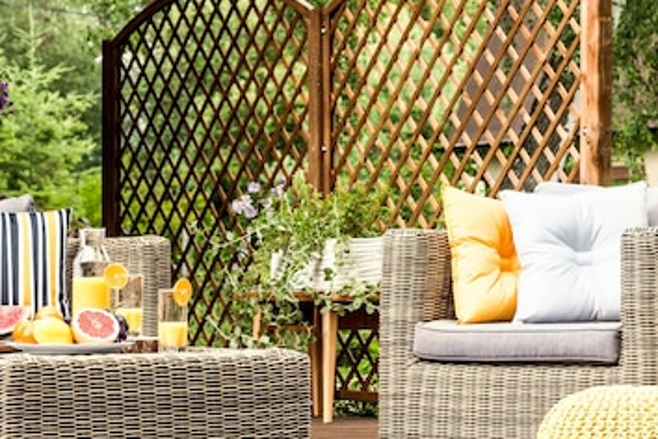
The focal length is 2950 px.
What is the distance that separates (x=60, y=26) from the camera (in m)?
35.8

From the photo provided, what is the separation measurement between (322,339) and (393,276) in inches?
130

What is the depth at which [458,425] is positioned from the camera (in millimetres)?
7253

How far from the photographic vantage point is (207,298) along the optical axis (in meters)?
12.9

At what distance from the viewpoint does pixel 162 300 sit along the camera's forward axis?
6151 millimetres

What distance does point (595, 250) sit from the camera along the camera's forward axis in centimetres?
751

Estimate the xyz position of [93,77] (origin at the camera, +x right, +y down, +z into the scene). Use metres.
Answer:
(-2.84, -1.72, 35.73)

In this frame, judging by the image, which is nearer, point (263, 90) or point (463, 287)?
point (463, 287)

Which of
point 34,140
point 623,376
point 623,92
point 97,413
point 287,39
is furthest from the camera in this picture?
point 34,140

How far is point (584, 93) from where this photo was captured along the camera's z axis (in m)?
9.79

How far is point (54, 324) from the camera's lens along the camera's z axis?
600 cm

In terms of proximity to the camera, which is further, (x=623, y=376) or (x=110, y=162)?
(x=110, y=162)

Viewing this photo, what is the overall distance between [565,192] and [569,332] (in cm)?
95

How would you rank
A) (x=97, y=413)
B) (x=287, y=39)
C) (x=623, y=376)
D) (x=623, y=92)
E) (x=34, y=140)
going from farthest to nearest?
1. (x=34, y=140)
2. (x=623, y=92)
3. (x=287, y=39)
4. (x=623, y=376)
5. (x=97, y=413)

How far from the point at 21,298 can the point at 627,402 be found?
2.83m

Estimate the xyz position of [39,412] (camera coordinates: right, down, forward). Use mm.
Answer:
(-543, 361, 5548)

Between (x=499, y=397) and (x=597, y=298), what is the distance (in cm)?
41

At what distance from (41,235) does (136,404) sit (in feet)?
10.3

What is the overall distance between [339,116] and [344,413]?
1190 millimetres

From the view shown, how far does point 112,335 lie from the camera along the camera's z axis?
19.7 feet

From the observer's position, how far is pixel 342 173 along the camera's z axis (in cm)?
1204

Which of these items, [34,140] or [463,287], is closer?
[463,287]

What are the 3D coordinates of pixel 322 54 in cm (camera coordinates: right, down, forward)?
(-3, -64, 1155)
